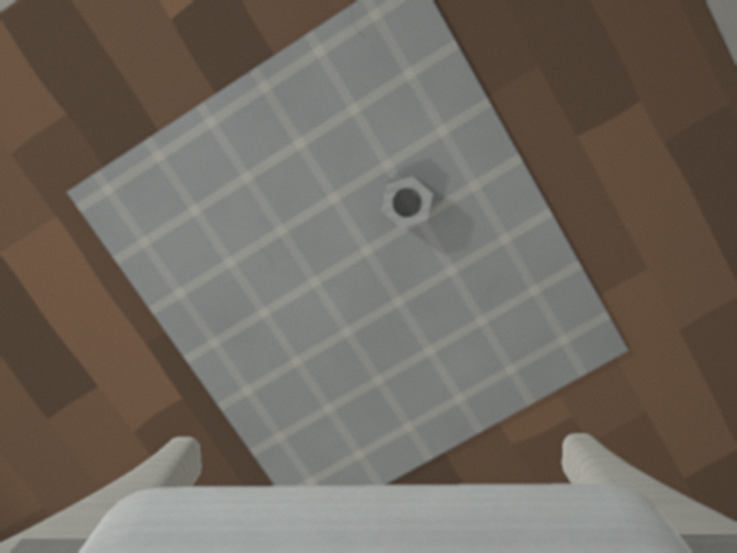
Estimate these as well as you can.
[request] i need the depth for the nut near (413, 216)
Answer in centimetres. Answer in a sentence.
[reply] The camera's distance to the nut near (413, 216) comes out to 38.3 cm.
[request] I want to know how far the point at (42, 460) is from the camera. Answer in centimetres. Answer in a sentence.
[reply] The point at (42, 460) has a depth from the camera of 43.6 cm.
[request] Work out how far the point at (464, 382) is from the camera's viewpoint. Answer in centimetres. Answer in a sentence.
[reply] Along the camera's viewing axis, the point at (464, 382) is 42.0 cm out.
[request] how far the point at (405, 389) from the nut near (413, 216)
Answer in centimetres. Answer in a sentence.
[reply] The direct distance between the point at (405, 389) and the nut near (413, 216) works out to 10.8 cm.
